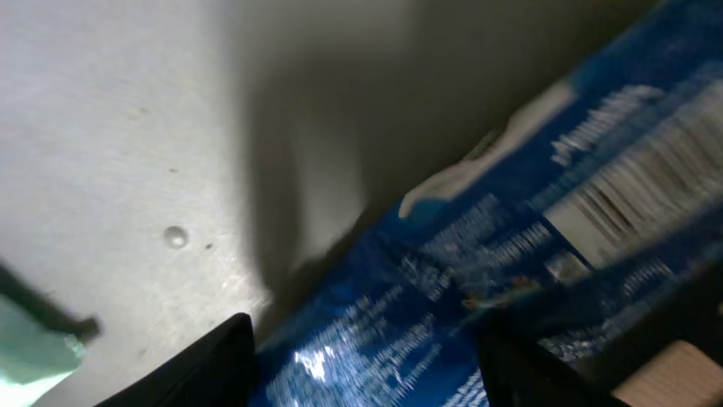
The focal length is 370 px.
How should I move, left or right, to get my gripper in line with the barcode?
right
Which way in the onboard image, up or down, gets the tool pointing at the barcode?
up
